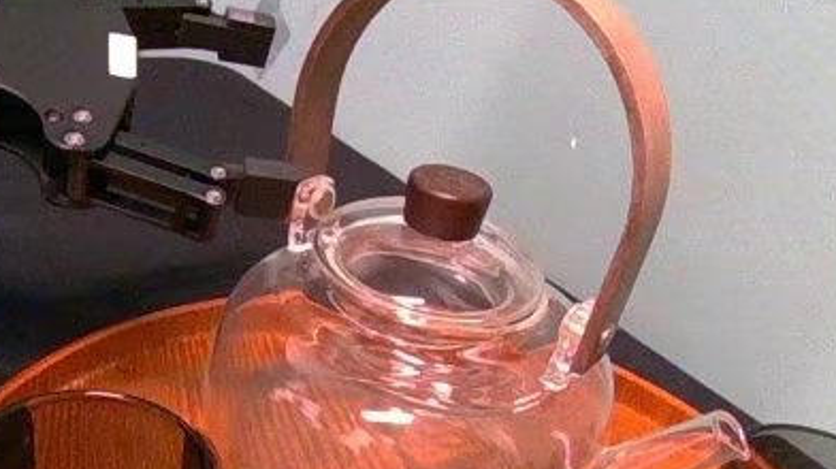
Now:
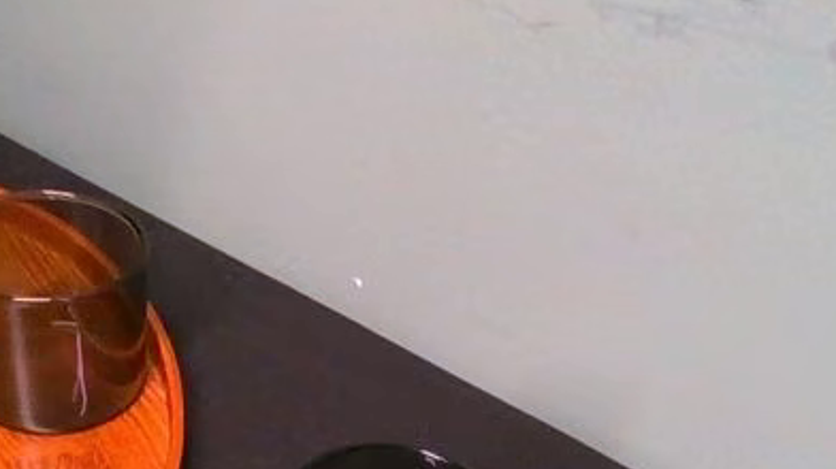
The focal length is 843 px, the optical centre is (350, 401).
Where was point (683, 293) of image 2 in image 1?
out of view
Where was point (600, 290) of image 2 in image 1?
out of view
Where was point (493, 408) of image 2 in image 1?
out of view
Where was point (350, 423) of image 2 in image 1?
out of view
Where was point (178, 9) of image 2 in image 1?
out of view
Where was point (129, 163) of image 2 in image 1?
[759, 376]
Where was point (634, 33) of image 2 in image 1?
out of view
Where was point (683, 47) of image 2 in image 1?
out of view
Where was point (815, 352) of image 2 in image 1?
out of view
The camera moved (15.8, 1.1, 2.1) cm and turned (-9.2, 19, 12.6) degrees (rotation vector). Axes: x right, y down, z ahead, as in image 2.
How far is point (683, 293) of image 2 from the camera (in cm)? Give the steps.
Same point in image 1: out of view, so can't triangulate
Estimated depth ≈ 30.5 cm
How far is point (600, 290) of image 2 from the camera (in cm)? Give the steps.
Same point in image 1: out of view, so can't triangulate
Estimated depth ≈ 32.2 cm
